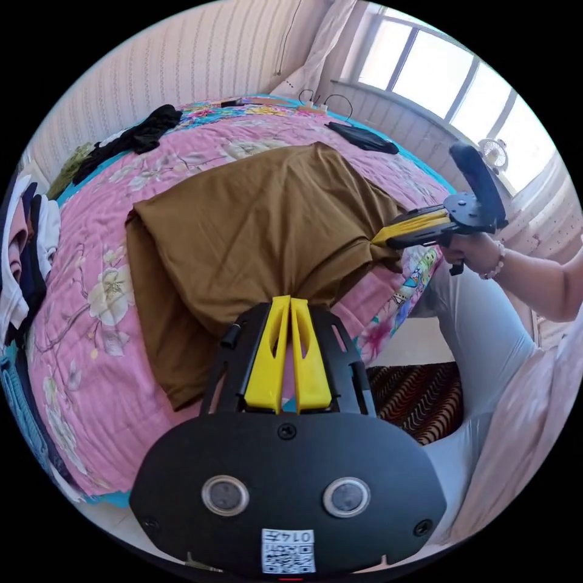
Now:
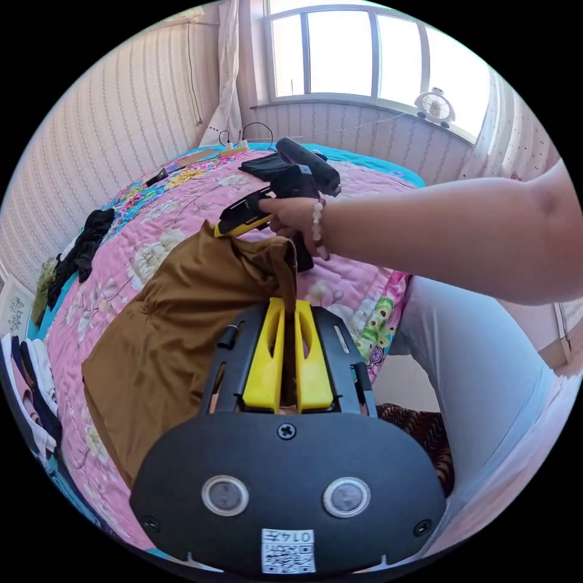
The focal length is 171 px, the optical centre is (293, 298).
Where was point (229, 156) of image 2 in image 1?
[308, 112]
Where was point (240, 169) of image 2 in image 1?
[327, 125]
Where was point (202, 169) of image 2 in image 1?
[283, 111]
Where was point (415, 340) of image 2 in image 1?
[442, 292]
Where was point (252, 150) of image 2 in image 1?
[329, 116]
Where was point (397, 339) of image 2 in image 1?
[426, 292]
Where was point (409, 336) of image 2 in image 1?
[437, 289]
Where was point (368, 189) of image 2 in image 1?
[427, 186]
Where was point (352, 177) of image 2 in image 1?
[416, 173]
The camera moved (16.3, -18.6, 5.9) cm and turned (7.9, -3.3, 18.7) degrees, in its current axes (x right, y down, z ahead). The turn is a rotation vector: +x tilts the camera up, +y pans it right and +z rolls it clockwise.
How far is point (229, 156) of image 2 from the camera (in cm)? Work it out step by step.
In image 1: (308, 112)
Lens distortion: too large to triangulate
Estimated depth ≈ 79.5 cm
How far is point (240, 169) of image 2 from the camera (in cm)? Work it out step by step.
In image 1: (327, 125)
Lens distortion: too large to triangulate
Estimated depth ≈ 58.3 cm
